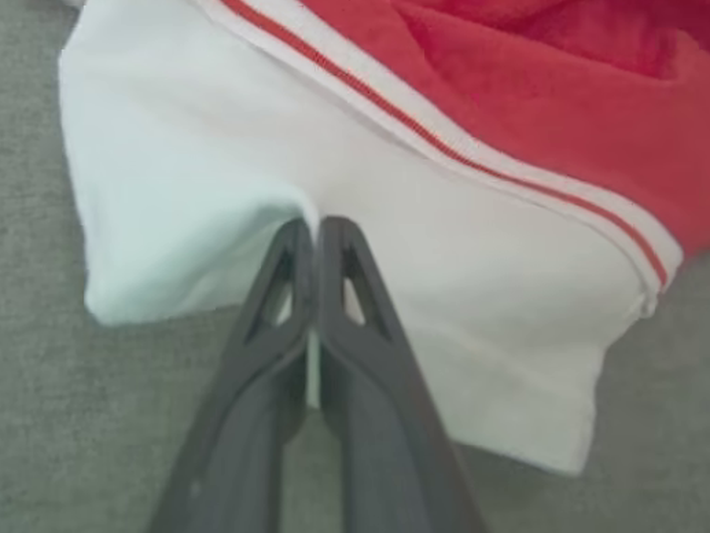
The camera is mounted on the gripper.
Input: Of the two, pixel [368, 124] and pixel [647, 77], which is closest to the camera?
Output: pixel [368, 124]
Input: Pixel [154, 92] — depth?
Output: Around 13.7 centimeters.
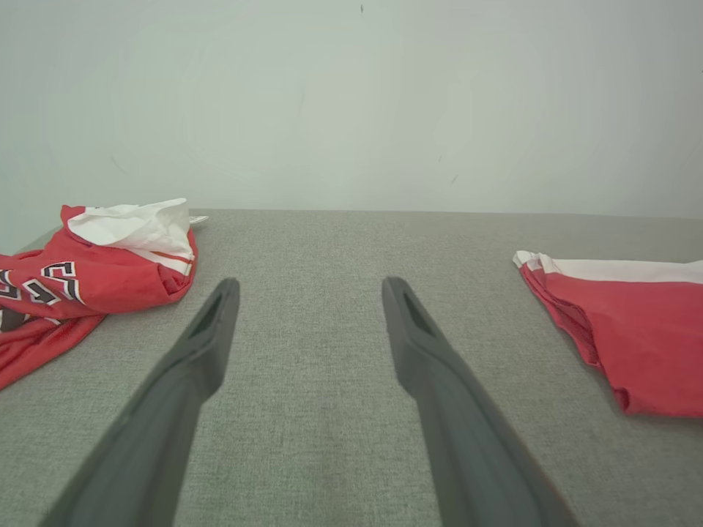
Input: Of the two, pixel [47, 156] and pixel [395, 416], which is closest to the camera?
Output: pixel [395, 416]
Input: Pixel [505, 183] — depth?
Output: Around 67.7 centimeters.
